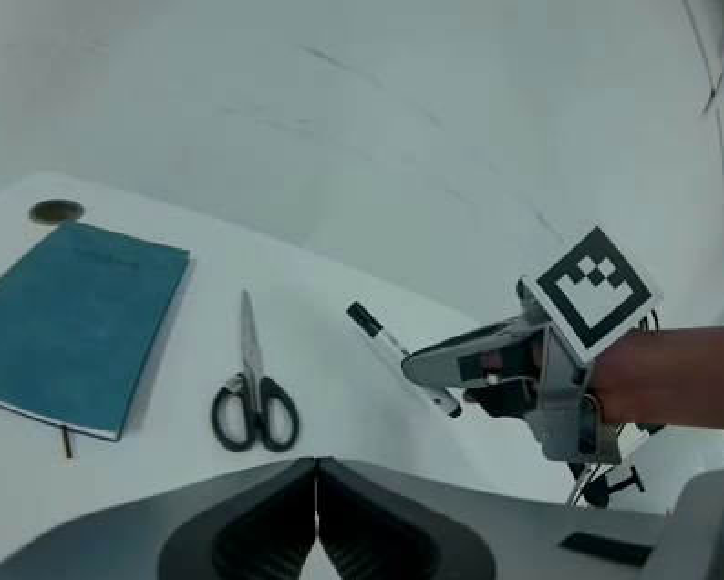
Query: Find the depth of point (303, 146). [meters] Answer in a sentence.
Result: The z-distance from the camera to point (303, 146) is 0.538 meters.
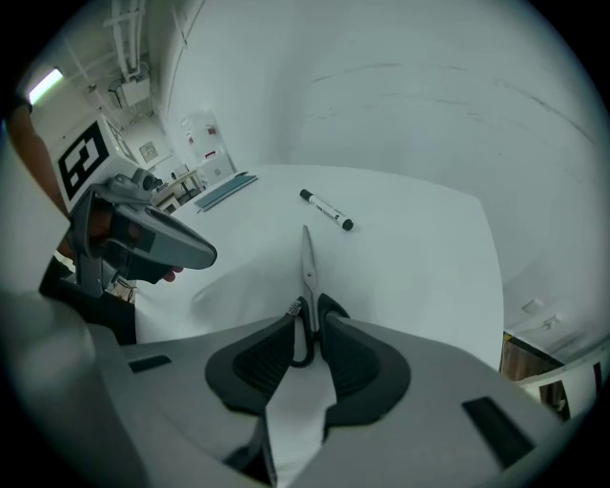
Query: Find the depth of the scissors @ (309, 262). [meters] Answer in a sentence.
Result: The z-distance from the camera to the scissors @ (309, 262) is 0.167 meters.
